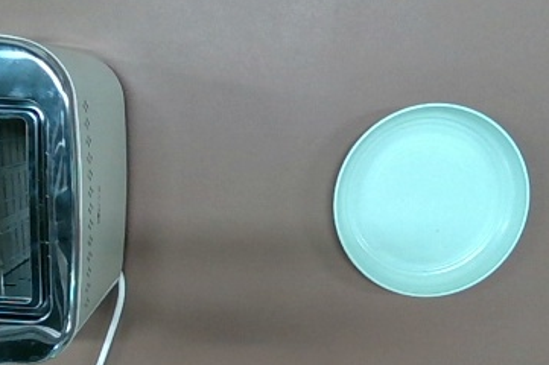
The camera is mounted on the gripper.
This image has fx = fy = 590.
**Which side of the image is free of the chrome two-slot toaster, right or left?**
Right.

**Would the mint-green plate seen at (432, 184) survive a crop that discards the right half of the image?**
No.

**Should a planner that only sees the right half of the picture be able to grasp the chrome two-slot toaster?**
No.

